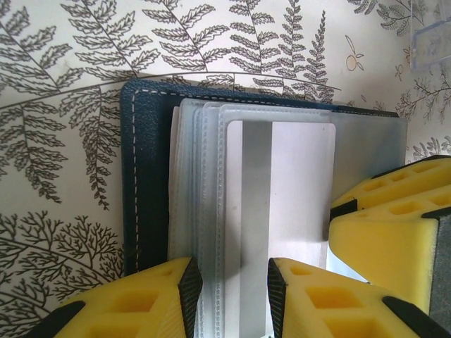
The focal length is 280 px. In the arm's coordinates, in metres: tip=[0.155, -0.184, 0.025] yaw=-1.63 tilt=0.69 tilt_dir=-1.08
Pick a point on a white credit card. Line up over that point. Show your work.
White credit card: at (300, 191)
Going straight down, the gripper lands at: (230, 267)
Gap right in the picture ~ 0.033 m
Gap up in the picture ~ 0.024 m
Picture right, in the arm's axes = (cos(yaw), sin(yaw)) = (cos(-1.63), sin(-1.63)) = (-0.059, -0.998)
Picture up, in the arm's axes = (-sin(yaw), cos(yaw)) = (0.998, -0.059)
Move = gap right * picture right + gap up * picture up = 0.033 * (-0.059, -0.998) + 0.024 * (0.998, -0.059) = (0.022, -0.034) m
Goal = tip + move = (0.155, -0.184) + (0.022, -0.034) = (0.177, -0.218) m
Distance to move = sqrt(0.022**2 + (-0.034)**2) = 0.040 m
Lined up before the move (within 0.02 m)? 0.040 >= 0.02, so no
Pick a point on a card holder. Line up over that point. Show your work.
Card holder: at (145, 175)
Going straight down, the gripper lands at: (230, 267)
Gap right in the picture ~ -0.026 m
Gap up in the picture ~ 0.035 m
Picture right, in the arm's axes = (cos(yaw), sin(yaw)) = (cos(-1.63), sin(-1.63)) = (-0.059, -0.998)
Picture up, in the arm's axes = (-sin(yaw), cos(yaw)) = (0.998, -0.059)
Move = gap right * picture right + gap up * picture up = -0.026 * (-0.059, -0.998) + 0.035 * (0.998, -0.059) = (0.036, 0.024) m
Goal = tip + move = (0.155, -0.184) + (0.036, 0.024) = (0.191, -0.160) m
Distance to move = sqrt(0.036**2 + 0.024**2) = 0.043 m
Lined up before the move (within 0.02 m)? 0.043 >= 0.02, so no
